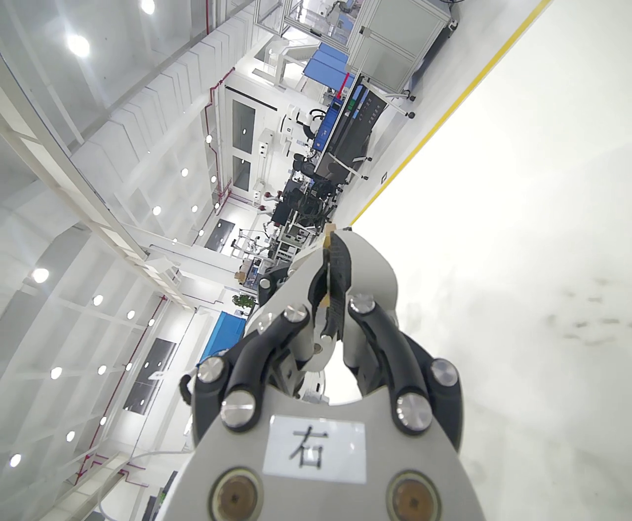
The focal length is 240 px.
### Check: the point at (375, 217) nearer than 1 m to camera? (yes/no)
Yes.

### For this image, determine the depth of the point at (553, 313). [m] Reply in plain English.
The point at (553, 313) has a depth from the camera of 0.16 m.

### Is the point at (437, 23) further away from the camera than the point at (388, 63)? (yes/no)
No.

### How far away from the viewer does the point at (369, 11) sit (m)? Reply in plain English.
The z-distance from the camera to the point at (369, 11) is 2.29 m.

### What's the depth to the point at (375, 40) (m)? Reply in plain English.
From the lens, the point at (375, 40) is about 2.50 m away.

### How far is the point at (388, 63) from the point at (375, 217) (m)? Reply in plain English.
The vector from the point at (388, 63) to the point at (375, 217) has a length of 3.00 m.

### Are the camera and the point at (553, 343) separated by more than 0.3 m? (yes/no)
No.

